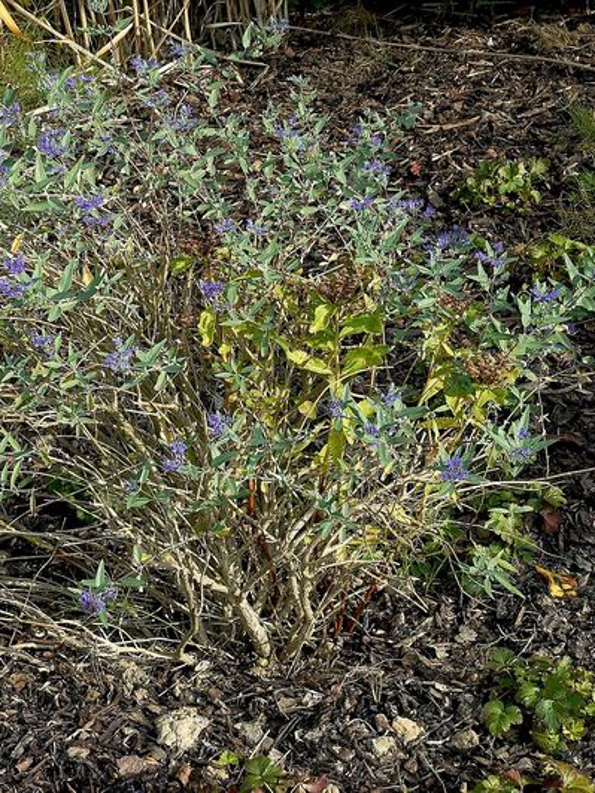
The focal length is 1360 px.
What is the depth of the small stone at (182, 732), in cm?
304.5
